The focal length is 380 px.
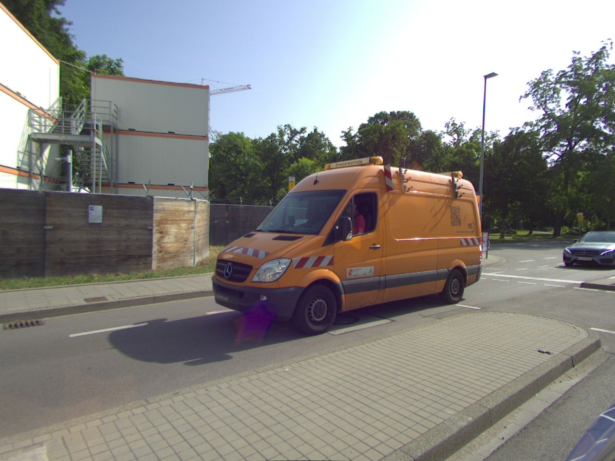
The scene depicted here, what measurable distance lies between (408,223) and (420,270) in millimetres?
873

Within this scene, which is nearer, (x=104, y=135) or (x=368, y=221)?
(x=368, y=221)

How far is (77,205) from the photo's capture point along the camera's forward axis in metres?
9.49

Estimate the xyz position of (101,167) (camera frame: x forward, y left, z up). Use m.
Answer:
(20.36, 11.04, 3.26)

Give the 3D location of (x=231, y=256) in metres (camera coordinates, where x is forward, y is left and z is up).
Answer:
(5.91, 1.17, -0.39)

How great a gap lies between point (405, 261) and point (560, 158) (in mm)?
45252

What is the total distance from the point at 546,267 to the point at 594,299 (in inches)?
296

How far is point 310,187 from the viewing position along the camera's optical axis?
671cm

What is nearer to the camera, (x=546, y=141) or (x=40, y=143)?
(x=40, y=143)

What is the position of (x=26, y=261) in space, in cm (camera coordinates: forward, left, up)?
(890, 657, -68)

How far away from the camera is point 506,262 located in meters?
16.5

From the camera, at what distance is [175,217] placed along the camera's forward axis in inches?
445

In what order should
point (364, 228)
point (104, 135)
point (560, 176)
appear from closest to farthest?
point (364, 228), point (104, 135), point (560, 176)

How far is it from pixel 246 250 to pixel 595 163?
49.8 m

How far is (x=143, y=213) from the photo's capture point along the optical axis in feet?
34.4

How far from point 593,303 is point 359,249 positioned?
5.16 metres

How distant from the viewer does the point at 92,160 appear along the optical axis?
2020 centimetres

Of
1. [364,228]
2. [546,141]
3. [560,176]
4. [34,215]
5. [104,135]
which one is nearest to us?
[364,228]

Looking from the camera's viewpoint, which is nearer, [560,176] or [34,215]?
[34,215]

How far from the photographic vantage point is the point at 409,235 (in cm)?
669

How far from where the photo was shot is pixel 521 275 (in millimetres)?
12168

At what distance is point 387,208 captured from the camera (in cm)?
638

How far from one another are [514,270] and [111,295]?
13.0 meters
